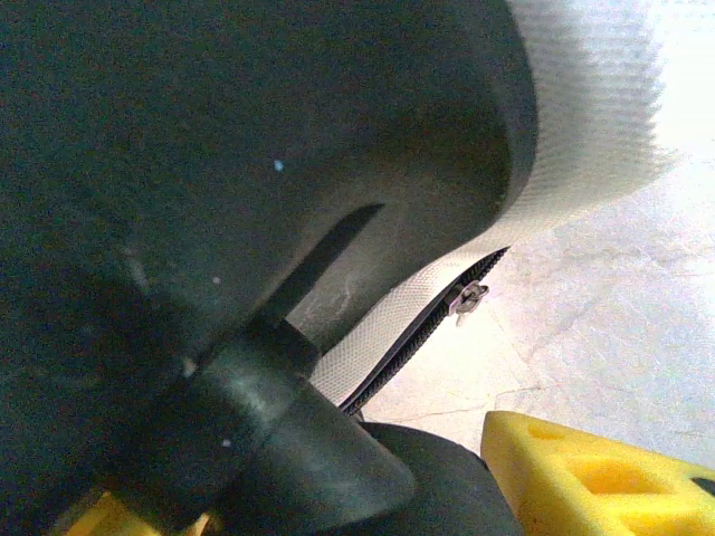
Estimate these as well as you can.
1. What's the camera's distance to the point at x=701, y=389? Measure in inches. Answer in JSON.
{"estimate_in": 10.6}
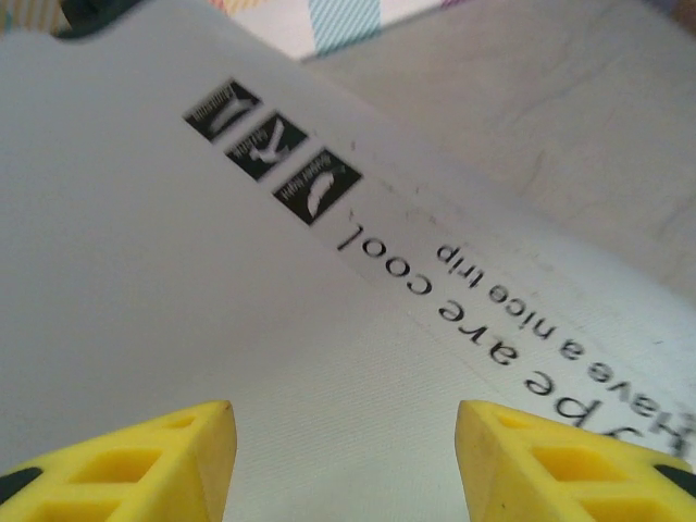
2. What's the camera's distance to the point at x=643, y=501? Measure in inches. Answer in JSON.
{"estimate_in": 2.2}
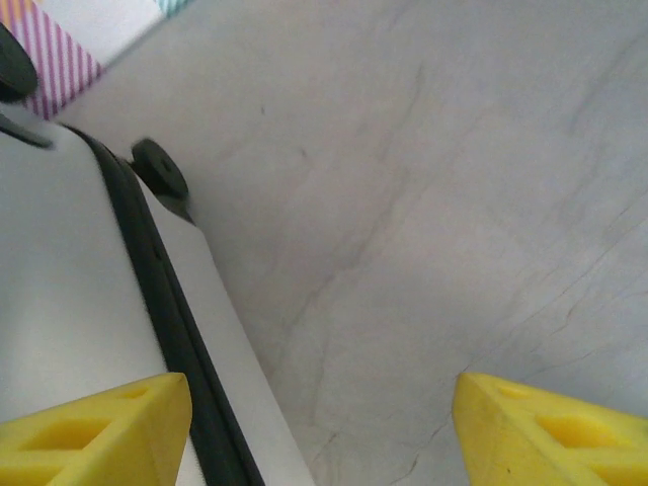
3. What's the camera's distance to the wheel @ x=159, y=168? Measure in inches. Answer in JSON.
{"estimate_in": 12.2}
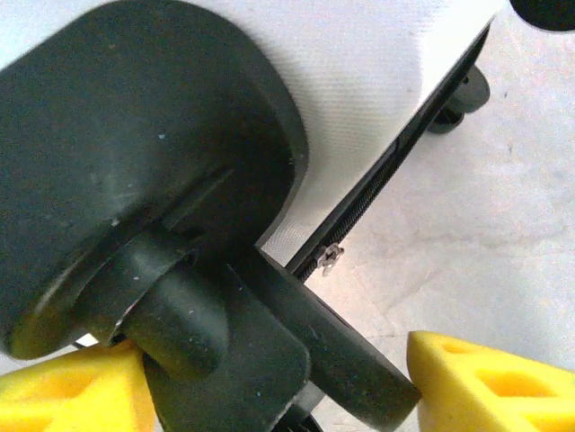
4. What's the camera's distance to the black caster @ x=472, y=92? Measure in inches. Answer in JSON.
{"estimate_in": 11.5}
